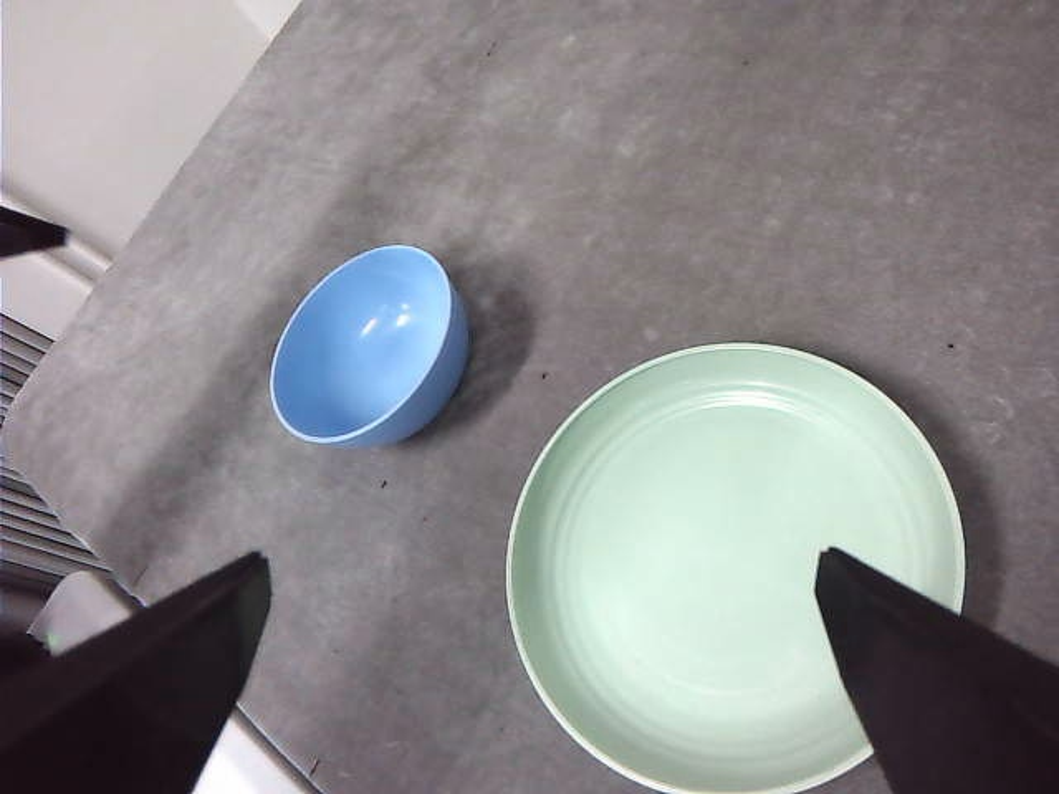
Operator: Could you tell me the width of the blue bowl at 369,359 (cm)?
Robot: 13.1 cm
